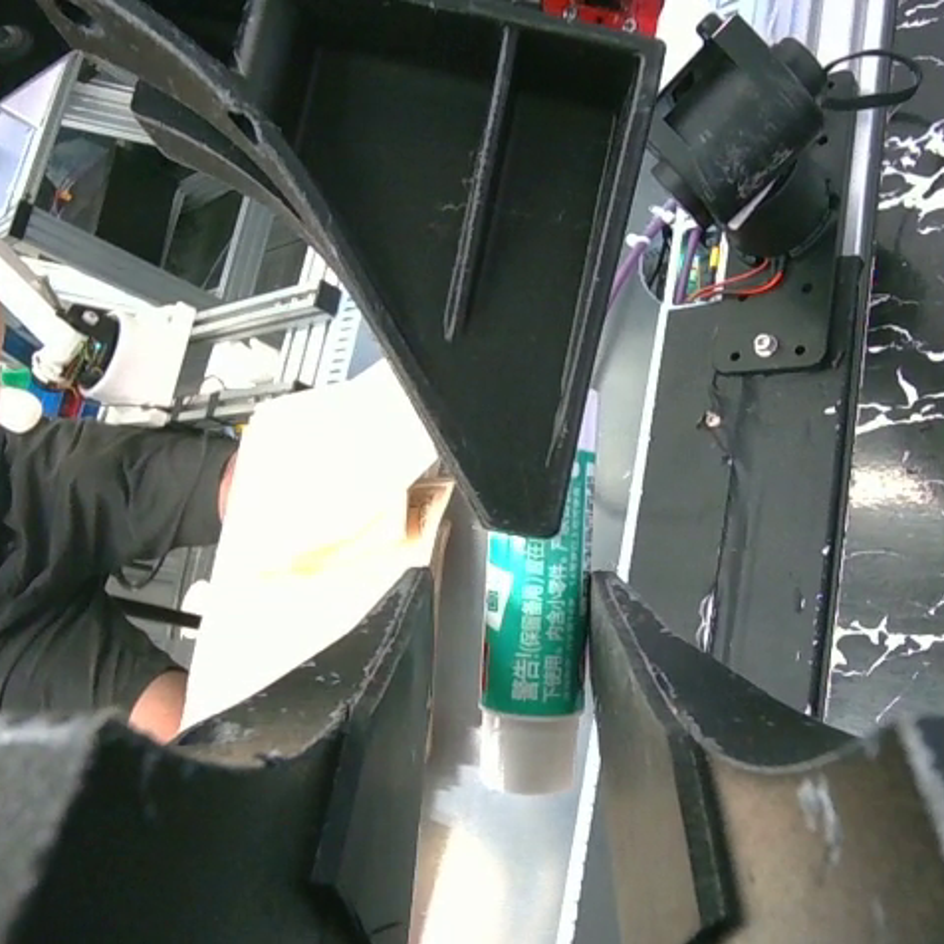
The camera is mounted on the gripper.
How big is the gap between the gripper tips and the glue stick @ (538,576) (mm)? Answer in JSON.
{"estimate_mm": 15}
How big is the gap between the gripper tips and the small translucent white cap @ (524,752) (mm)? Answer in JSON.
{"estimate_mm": 31}
